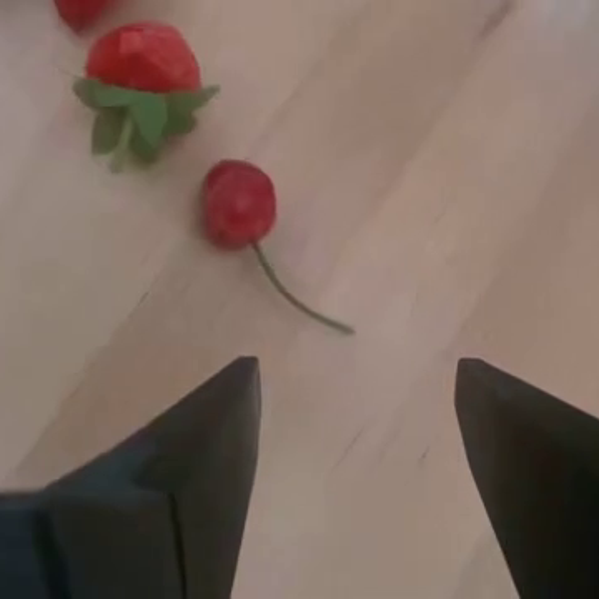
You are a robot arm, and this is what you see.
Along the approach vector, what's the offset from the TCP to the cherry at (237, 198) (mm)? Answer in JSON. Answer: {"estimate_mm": 58}
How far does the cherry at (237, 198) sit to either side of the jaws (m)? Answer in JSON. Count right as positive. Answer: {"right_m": -0.027}
